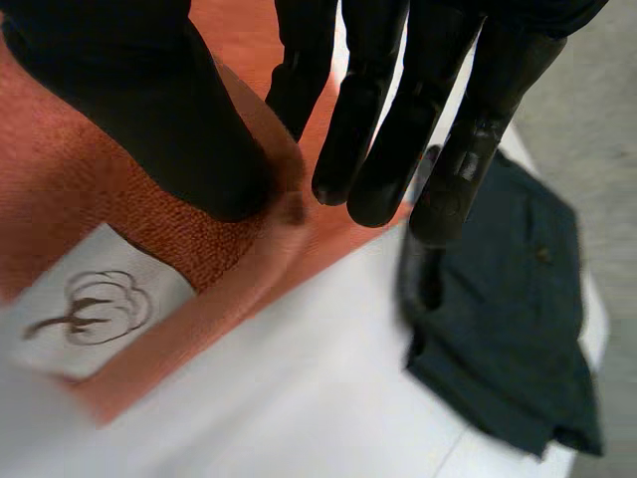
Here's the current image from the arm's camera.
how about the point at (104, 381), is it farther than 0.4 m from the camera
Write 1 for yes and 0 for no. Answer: 0
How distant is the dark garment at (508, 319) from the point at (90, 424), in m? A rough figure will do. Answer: 0.28 m
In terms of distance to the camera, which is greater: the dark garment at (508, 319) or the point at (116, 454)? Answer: The dark garment at (508, 319)
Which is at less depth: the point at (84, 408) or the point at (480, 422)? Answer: The point at (84, 408)
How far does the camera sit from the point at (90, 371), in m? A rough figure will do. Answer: 0.16 m
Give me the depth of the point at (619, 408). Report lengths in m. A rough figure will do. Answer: 0.65 m
